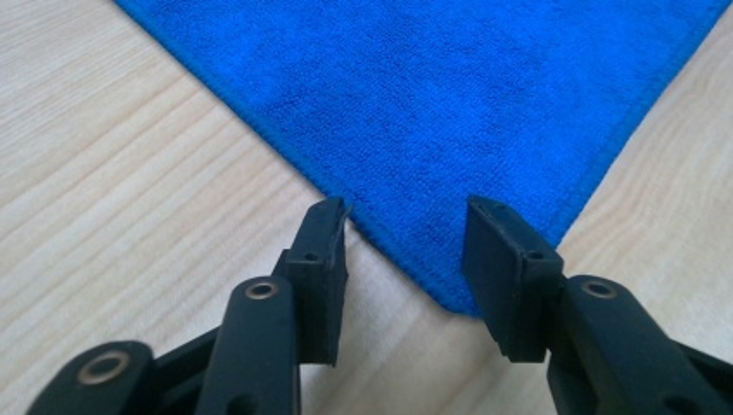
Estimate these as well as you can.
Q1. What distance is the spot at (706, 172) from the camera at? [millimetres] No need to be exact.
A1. 124mm.

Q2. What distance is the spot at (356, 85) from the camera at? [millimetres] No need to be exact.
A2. 138mm.

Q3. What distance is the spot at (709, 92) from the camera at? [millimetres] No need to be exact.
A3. 137mm.

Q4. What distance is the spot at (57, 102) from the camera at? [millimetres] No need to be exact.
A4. 139mm.

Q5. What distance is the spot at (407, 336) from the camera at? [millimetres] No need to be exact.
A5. 104mm.

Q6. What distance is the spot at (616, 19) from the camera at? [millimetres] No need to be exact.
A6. 151mm.

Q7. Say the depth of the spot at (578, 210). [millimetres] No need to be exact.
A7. 118mm.

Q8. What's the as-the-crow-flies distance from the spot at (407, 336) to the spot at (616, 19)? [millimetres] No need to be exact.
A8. 151mm.

